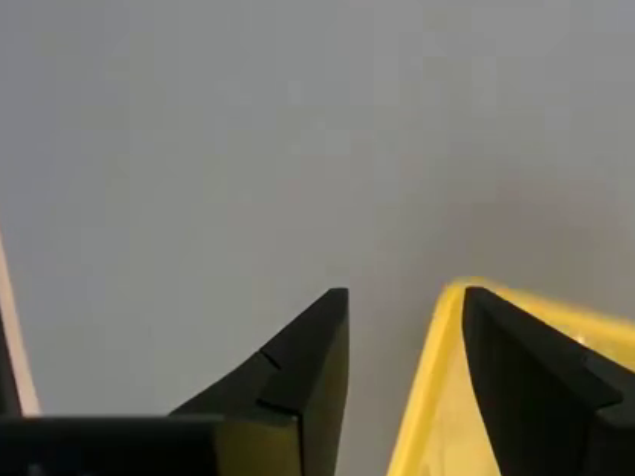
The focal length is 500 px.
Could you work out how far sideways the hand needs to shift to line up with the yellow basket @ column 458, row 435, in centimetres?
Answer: right by 2.9
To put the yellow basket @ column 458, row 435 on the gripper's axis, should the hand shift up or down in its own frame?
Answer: down
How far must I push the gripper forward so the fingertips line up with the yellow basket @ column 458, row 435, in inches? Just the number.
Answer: 3.1
